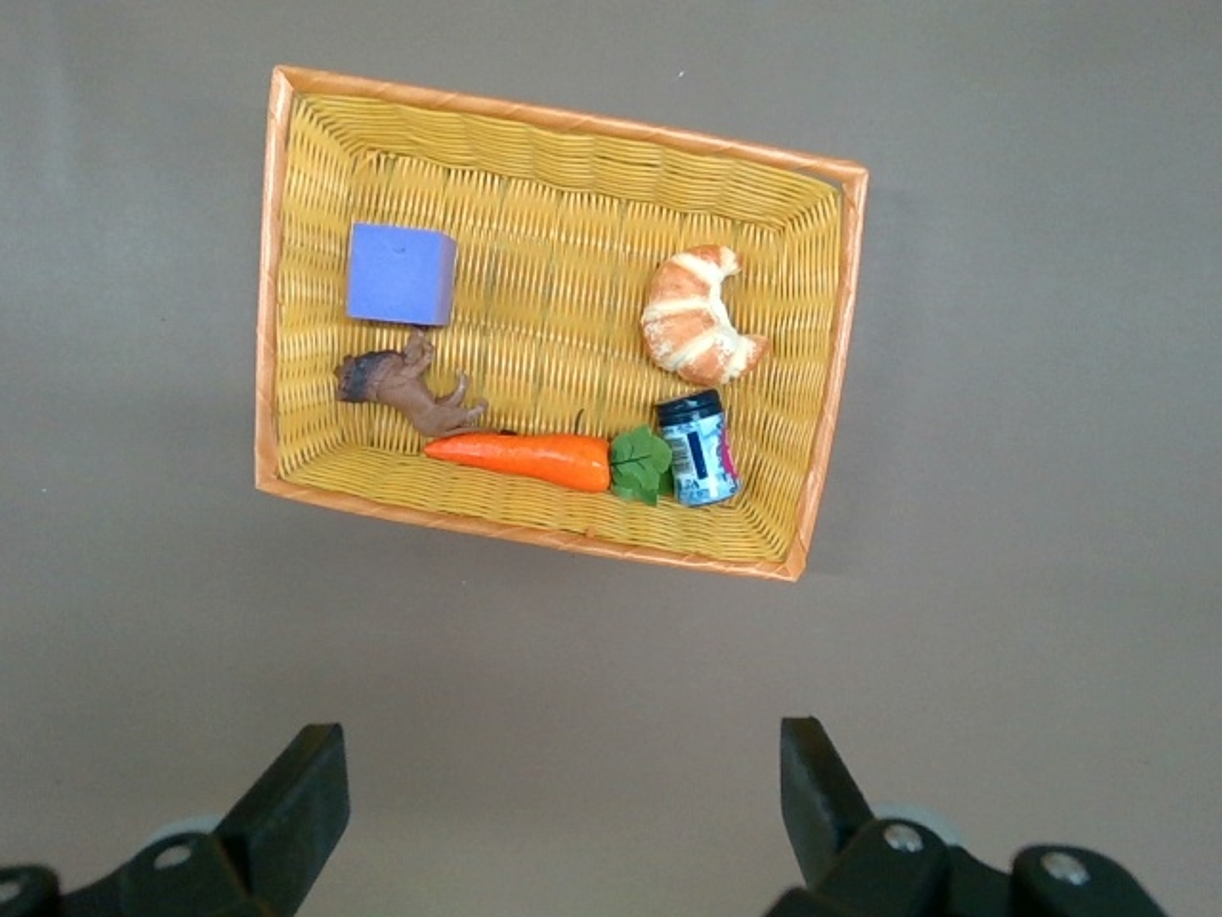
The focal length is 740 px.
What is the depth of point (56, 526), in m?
0.583
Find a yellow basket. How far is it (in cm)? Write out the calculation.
Pixel: (554, 232)
Edges: (260, 280), (842, 375)
Span in the image = √((842 - 260)² + (375 - 280)²) = 590 px
Actual span ≈ 39.9 cm
Depth = focal length × actual span / span in the image = 740 × 39.9 / 590 = 50.0 cm
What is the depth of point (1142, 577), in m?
0.593
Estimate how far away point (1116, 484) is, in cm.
58.2
